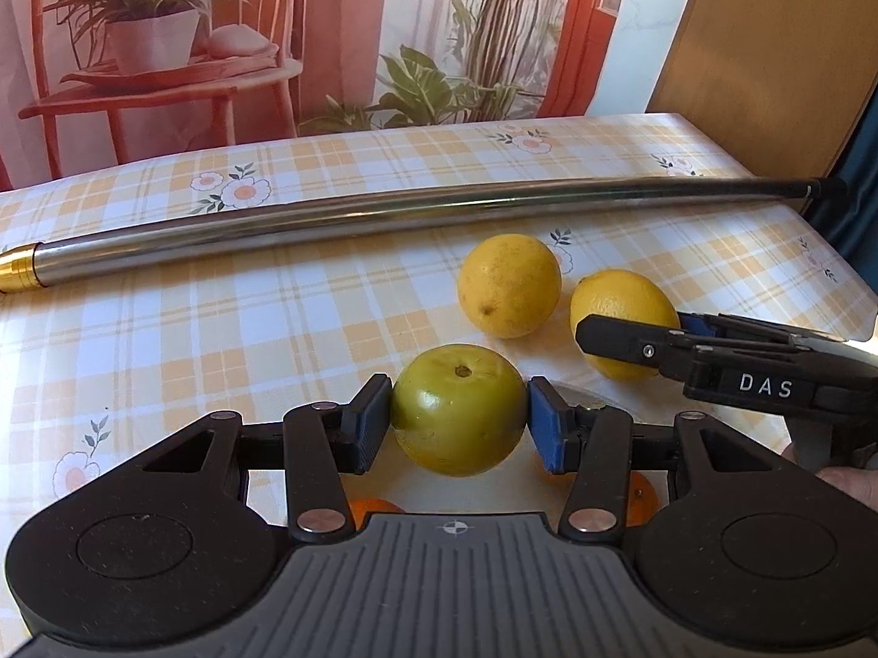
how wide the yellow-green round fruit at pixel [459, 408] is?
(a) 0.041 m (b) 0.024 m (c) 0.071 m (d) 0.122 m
(a) 0.041 m
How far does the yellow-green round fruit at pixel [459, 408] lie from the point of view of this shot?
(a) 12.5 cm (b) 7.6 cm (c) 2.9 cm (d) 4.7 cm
(a) 12.5 cm
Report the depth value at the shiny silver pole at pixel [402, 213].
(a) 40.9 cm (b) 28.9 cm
(b) 28.9 cm
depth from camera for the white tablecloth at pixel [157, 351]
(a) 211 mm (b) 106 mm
(a) 211 mm
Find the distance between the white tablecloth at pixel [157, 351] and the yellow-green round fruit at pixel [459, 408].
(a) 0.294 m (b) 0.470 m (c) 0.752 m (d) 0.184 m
(d) 0.184 m
